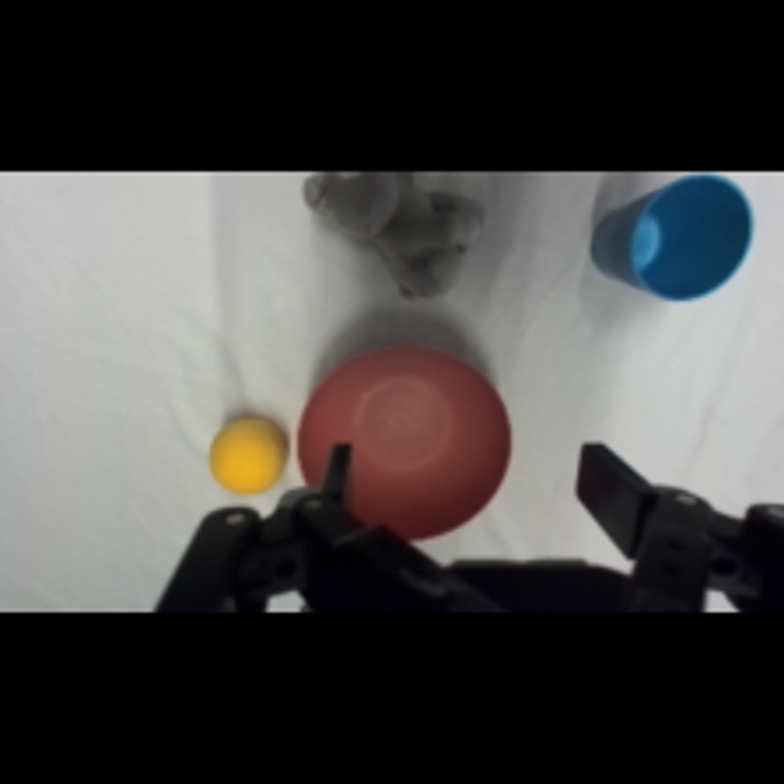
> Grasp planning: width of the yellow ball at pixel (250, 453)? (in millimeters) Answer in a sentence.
The yellow ball at pixel (250, 453) is roughly 61 mm across.
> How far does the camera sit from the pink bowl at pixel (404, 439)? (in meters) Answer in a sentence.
The distance between the lens and the pink bowl at pixel (404, 439) is 0.410 m.
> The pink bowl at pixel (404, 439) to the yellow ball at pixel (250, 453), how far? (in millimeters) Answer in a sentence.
The real-world distance between the pink bowl at pixel (404, 439) and the yellow ball at pixel (250, 453) is approximately 141 mm.
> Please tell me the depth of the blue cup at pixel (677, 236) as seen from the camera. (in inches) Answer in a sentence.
Relative to the camera, the blue cup at pixel (677, 236) sits at a depth of 13.2 in.
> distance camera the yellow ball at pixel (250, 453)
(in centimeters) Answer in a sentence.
The camera sees the yellow ball at pixel (250, 453) at a depth of 36.4 cm.
